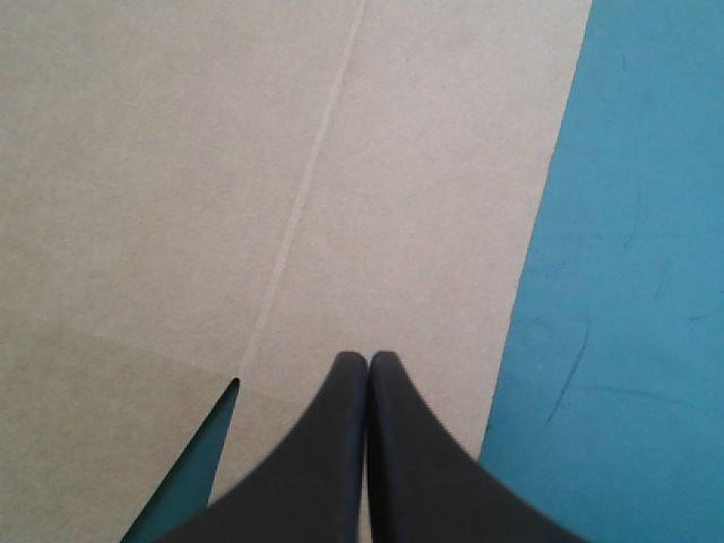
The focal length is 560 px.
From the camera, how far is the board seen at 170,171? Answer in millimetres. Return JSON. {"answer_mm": 245}
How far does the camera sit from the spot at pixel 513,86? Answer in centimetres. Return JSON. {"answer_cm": 24.7}
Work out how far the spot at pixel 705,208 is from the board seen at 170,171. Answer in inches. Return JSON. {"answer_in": 8.9}
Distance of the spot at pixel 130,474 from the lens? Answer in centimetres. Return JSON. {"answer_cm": 22.0}
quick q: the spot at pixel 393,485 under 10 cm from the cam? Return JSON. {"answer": true}
